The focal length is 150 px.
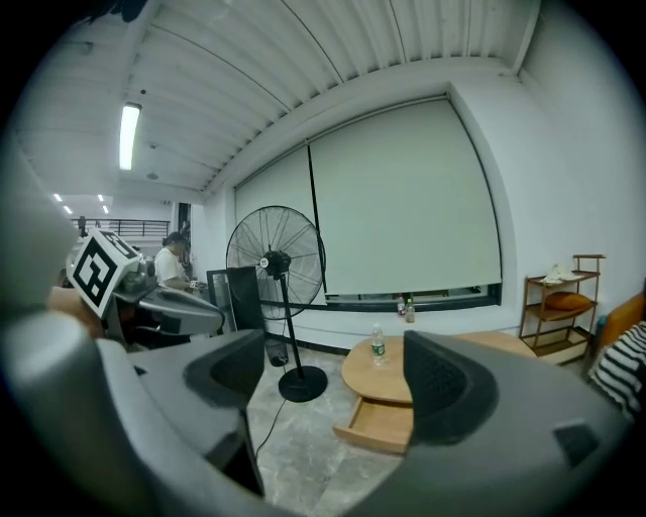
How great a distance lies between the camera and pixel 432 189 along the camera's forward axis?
115.5 cm

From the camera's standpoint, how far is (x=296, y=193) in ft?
6.137

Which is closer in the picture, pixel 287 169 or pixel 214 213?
pixel 287 169

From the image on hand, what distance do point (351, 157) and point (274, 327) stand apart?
235.4 cm

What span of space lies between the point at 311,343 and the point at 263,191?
226.8cm

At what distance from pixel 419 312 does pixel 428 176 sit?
1.309 meters

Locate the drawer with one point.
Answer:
(384, 425)

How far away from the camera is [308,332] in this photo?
5.371 feet

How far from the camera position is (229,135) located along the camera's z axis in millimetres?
1690

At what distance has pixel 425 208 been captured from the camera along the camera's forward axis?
1.200 metres

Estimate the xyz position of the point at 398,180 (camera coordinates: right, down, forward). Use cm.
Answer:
(68.7, -74.8, 129.5)

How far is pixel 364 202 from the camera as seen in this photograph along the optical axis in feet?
4.795

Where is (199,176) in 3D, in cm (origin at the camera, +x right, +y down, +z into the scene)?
(-261.4, -168.6, 237.4)

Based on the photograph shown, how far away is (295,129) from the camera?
1581 mm

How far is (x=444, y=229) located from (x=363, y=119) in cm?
151.2

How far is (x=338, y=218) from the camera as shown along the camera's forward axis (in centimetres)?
160.4

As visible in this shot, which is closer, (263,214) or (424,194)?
(263,214)

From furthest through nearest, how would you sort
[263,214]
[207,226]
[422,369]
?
1. [207,226]
2. [263,214]
3. [422,369]
